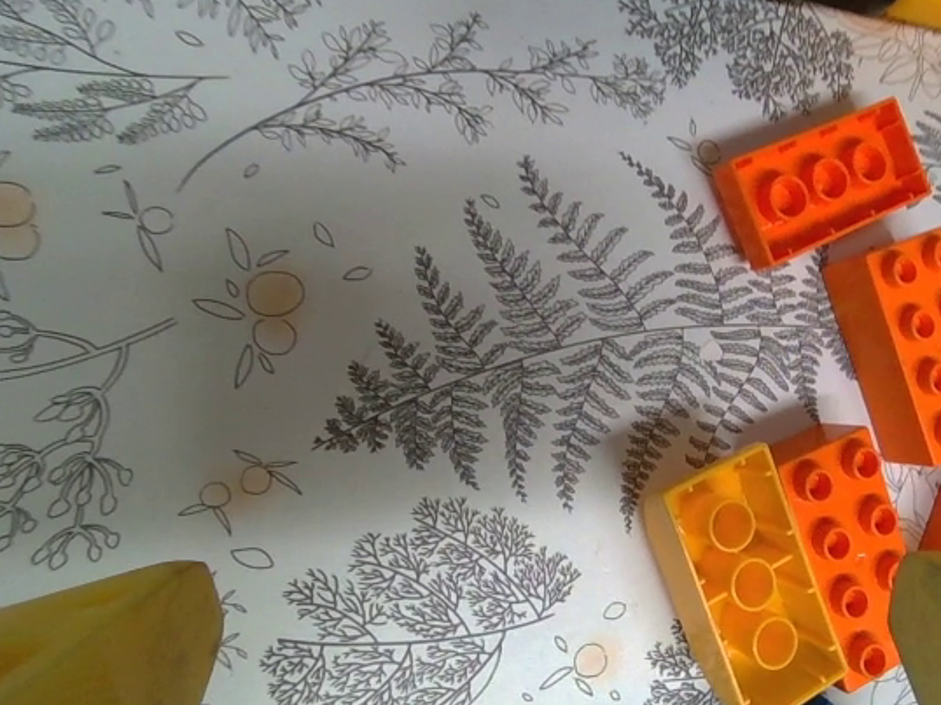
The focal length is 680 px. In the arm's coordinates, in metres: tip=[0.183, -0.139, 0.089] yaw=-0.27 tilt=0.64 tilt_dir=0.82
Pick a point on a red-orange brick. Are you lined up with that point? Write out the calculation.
Red-orange brick: at (845, 532)
Spot straight below the gripper: (448, 510)
Gap right in the picture ≈ 0.098 m
Gap up in the picture ≈ -0.008 m
Picture right, in the arm's axes = (cos(yaw), sin(yaw)) = (cos(-0.27), sin(-0.27)) = (0.964, -0.267)
Picture up, in the arm's axes = (-sin(yaw), cos(yaw)) = (0.267, 0.964)
Move = gap right · picture right + gap up · picture up = 0.098 · (0.964, -0.267) + (-0.008) · (0.267, 0.964) = (0.092, -0.034) m
Target = tip + move = (0.183, -0.139) + (0.092, -0.034) = (0.275, -0.173) m
Length of the move = √(0.092² + (-0.034)²) = 0.098 m
Lined up (within 0.02 m)? 0.098 ≥ 0.02, so no
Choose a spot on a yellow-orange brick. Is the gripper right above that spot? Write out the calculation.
Yellow-orange brick: at (745, 590)
Spot straight below the gripper: (448, 510)
Gap right in the picture ≈ 0.071 m
Gap up in the picture ≈ -0.022 m
Picture right, in the arm's axes = (cos(yaw), sin(yaw)) = (cos(-0.27), sin(-0.27)) = (0.964, -0.267)
Picture up, in the arm's axes = (-sin(yaw), cos(yaw)) = (0.267, 0.964)
Move = gap right · picture right + gap up · picture up = 0.071 · (0.964, -0.267) + (-0.022) · (0.267, 0.964) = (0.063, -0.040) m
Target = tip + move = (0.183, -0.139) + (0.063, -0.040) = (0.246, -0.179) m
Length of the move = √(0.063² + (-0.040)²) = 0.075 m
Lined up (within 0.02 m)? 0.075 ≥ 0.02, so no
